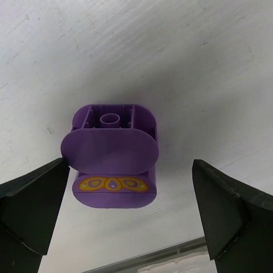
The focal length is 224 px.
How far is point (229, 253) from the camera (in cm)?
8.9
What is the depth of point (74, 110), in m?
0.16
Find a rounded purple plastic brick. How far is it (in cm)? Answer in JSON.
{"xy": [110, 156], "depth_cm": 14.3}
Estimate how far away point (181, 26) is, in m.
0.13
